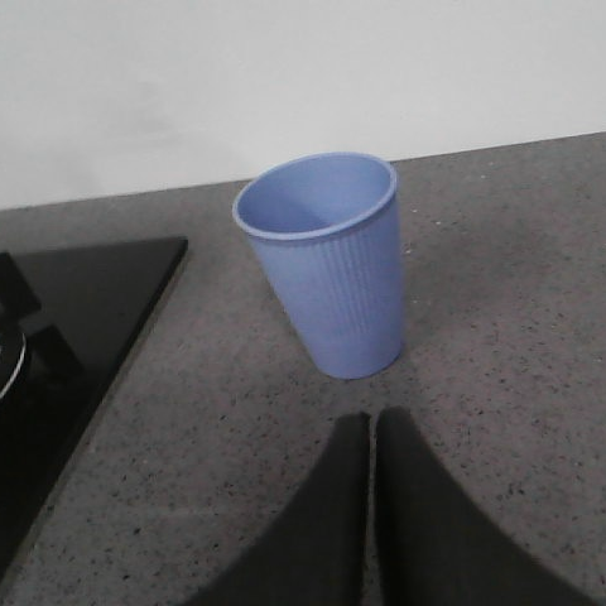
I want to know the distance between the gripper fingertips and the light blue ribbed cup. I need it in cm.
24.2

